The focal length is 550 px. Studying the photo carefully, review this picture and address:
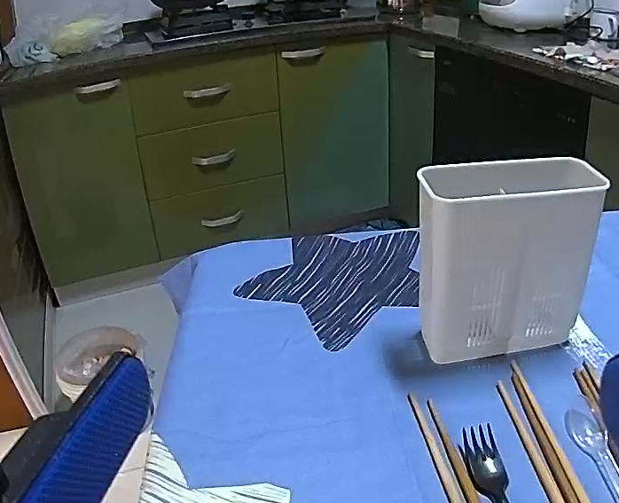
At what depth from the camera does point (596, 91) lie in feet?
3.211

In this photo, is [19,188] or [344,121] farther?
[344,121]

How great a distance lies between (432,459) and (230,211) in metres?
1.545

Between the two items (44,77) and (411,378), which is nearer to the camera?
(411,378)

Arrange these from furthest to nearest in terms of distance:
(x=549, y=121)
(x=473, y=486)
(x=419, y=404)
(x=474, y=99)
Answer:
(x=474, y=99)
(x=549, y=121)
(x=419, y=404)
(x=473, y=486)

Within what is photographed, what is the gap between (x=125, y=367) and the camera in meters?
0.110

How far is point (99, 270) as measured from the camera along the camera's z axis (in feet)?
5.779

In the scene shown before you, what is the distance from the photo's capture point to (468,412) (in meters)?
0.398

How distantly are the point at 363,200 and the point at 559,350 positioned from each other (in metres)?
1.611

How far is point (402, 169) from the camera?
1.908 m

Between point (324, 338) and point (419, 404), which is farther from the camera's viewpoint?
point (324, 338)

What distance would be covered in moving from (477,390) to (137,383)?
0.357m

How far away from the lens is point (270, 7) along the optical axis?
187.3cm

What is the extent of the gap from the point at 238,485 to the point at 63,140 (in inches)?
55.99

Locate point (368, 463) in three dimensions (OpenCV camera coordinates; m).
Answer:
(0.039, 0.151, 0.367)

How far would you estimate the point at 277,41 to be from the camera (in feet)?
5.247

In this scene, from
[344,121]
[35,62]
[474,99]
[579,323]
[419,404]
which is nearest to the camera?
[419,404]

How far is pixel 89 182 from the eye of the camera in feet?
5.246

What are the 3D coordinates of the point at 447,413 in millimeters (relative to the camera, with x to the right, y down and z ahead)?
(103, 126, 398)

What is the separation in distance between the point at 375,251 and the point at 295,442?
0.275 metres

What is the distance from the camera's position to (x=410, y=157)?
71.55 inches

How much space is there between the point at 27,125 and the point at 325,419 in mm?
1421

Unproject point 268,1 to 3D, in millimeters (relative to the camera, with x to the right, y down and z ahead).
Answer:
(-177, -957, 1948)
